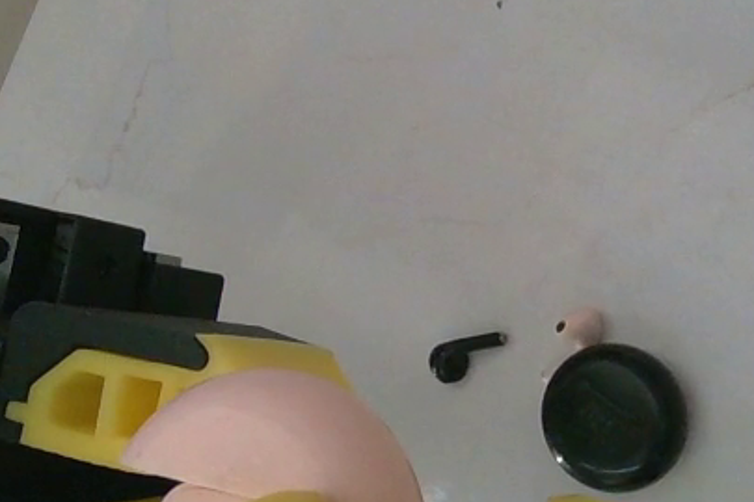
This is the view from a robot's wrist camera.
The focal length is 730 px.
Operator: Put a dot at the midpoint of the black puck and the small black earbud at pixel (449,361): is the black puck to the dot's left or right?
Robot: right
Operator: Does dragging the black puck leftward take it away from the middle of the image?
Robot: no
